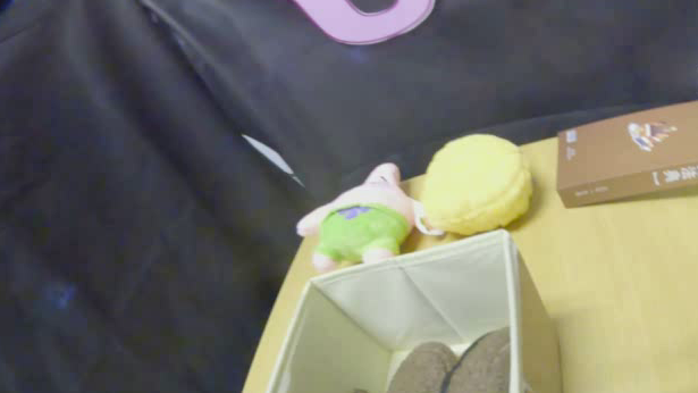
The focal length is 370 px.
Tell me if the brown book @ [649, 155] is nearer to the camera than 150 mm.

no

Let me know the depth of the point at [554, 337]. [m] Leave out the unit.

0.286

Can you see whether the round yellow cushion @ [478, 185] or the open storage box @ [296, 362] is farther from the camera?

round yellow cushion

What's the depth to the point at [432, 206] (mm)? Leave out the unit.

498

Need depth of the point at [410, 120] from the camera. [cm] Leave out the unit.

86.4

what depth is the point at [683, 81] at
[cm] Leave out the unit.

51.7

